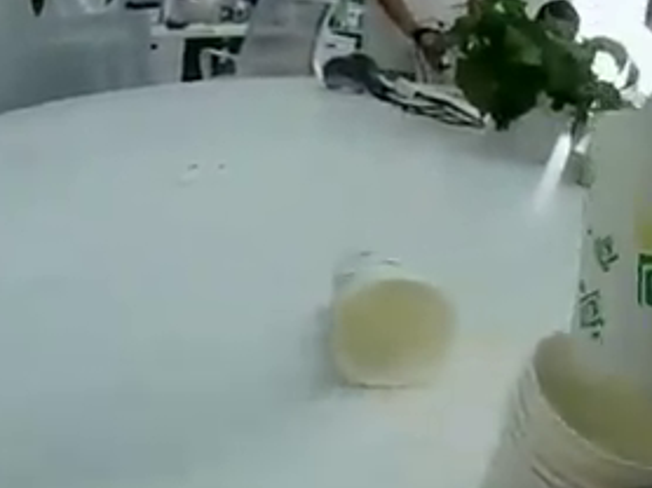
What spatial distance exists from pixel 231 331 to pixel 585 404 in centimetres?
23.5

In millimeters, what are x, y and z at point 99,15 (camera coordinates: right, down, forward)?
(-505, -537, 946)

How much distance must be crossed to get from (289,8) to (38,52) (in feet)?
5.48

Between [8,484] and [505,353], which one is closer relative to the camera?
[8,484]

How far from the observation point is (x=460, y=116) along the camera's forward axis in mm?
1094

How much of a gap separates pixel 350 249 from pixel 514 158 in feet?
1.79

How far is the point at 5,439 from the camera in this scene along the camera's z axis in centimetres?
22.1

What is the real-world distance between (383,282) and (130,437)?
16.2 centimetres

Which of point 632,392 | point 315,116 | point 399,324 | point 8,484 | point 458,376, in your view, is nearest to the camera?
point 632,392

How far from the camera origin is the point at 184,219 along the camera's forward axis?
464 mm

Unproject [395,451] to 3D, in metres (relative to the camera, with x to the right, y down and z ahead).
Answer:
(0.036, 0.111, 0.248)

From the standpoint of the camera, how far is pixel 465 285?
416mm

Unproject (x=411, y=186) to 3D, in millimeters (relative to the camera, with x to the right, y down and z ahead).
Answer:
(105, -74, 617)

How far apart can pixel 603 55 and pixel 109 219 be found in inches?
32.62

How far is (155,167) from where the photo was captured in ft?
1.93

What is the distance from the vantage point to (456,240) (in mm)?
494

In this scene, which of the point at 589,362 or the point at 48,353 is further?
the point at 48,353

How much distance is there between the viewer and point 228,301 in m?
0.35

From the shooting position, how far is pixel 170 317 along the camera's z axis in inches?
13.00

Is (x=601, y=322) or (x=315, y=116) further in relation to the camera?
(x=315, y=116)

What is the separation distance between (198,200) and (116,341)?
0.23 metres

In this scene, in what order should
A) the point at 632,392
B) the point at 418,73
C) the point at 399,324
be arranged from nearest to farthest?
the point at 632,392 → the point at 399,324 → the point at 418,73

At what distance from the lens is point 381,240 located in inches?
18.47
